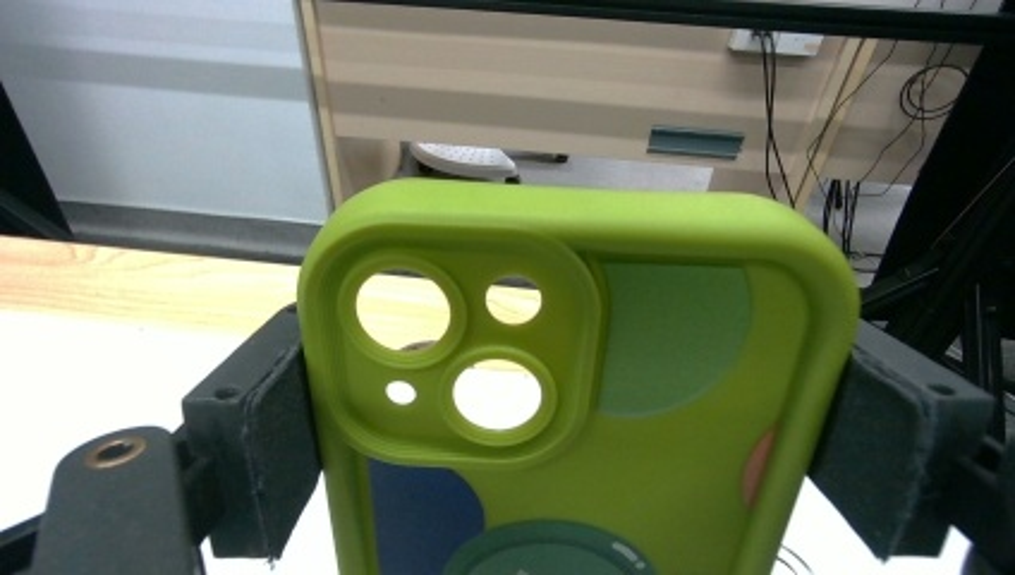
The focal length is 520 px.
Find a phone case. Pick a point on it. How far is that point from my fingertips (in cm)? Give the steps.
Where the fingertips would meet: pixel (547, 317), depth ≈ 11.2 cm
Phone case: pixel (661, 379), depth ≈ 6.8 cm
Ahead = object depth - fingertip depth = 6.8 - 11.2 = -4.4 cm
Right of the fingertips ≈ 1.2 cm
Down from the fingertips ≈ 0.6 cm
Distance = √(ahead² + right² + down²) = √((-4.4)² + 1.2² + 0.6²) = 4.6 cm
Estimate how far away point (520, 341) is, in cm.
6.7
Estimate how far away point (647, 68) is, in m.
1.134
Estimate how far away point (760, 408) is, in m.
0.069
